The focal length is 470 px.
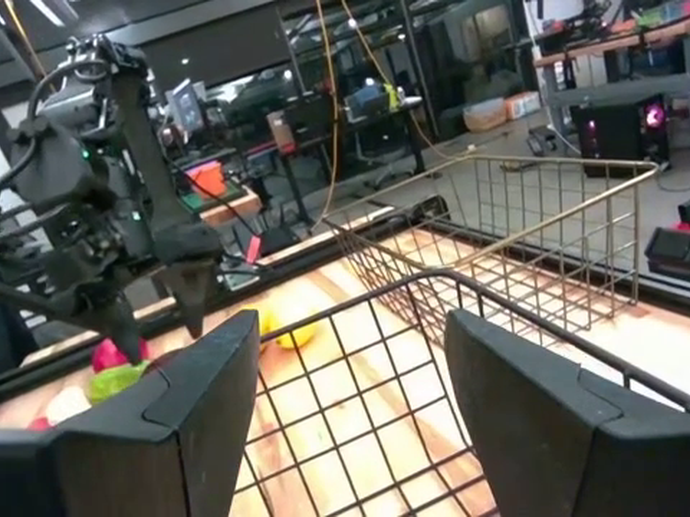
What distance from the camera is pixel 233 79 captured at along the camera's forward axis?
3.861m

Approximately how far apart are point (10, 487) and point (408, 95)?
14.531ft

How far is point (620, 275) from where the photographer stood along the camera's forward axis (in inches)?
17.31

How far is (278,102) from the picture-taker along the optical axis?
12.853 ft

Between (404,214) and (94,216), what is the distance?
52.1 centimetres

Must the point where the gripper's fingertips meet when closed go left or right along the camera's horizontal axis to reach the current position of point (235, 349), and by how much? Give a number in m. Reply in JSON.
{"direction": "left", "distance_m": 0.024}

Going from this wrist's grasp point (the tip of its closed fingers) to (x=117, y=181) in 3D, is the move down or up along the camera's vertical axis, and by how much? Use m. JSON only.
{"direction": "up", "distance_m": 0.091}

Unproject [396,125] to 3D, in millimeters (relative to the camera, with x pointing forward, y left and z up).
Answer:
(4133, -439, 1164)

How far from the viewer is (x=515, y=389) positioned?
0.258 feet

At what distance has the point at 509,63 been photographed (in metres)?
4.377

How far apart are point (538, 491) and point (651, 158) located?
356.3cm

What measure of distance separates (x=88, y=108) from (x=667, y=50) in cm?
354.2

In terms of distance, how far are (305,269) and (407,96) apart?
3720 mm

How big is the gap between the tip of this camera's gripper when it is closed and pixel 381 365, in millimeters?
361

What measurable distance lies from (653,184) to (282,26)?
2933 millimetres

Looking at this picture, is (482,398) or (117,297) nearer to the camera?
(482,398)

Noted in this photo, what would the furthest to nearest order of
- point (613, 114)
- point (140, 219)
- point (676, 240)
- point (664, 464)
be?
point (613, 114)
point (676, 240)
point (140, 219)
point (664, 464)

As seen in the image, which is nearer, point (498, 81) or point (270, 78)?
point (270, 78)

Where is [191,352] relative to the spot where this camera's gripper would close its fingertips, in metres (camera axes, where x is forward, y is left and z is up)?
(-0.028, 0.032, 0.001)

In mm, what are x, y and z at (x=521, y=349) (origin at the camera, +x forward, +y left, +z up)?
(86, -31, -16)

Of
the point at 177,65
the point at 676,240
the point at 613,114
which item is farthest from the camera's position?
the point at 177,65

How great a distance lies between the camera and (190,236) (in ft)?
1.371

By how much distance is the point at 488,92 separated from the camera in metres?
4.395

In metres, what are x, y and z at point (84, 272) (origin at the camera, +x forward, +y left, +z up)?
(0.397, 0.228, -0.012)

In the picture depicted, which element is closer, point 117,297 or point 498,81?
point 117,297

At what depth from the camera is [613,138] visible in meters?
3.127

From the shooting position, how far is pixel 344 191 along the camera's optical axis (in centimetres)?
413.3
